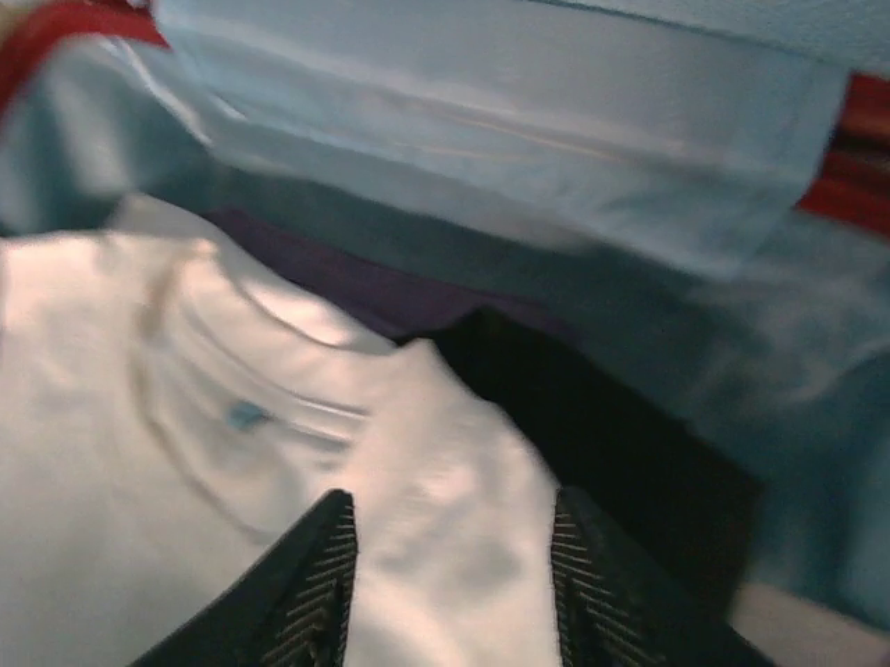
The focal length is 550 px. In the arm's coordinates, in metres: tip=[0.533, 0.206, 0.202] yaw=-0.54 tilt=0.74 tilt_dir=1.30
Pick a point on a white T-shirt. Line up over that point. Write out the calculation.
White T-shirt: at (168, 416)
Where the gripper would land: (512, 489)
Gap right in the image: about -0.149 m
Gap up in the image: about 0.026 m
Image right, in the arm's axes = (cos(yaw), sin(yaw)) = (cos(-0.54), sin(-0.54)) = (0.858, -0.514)
Image up, in the arm's axes = (-sin(yaw), cos(yaw)) = (0.514, 0.858)
Move = gap right * image right + gap up * image up = -0.149 * (0.858, -0.514) + 0.026 * (0.514, 0.858) = (-0.114, 0.099) m
New position = tip + move = (0.533, 0.206) + (-0.114, 0.099) = (0.419, 0.305) m
Distance to move = sqrt((-0.114)^2 + 0.099^2) = 0.151 m
Lined up before the move (within 0.02 m)? 0.151 >= 0.02, so no
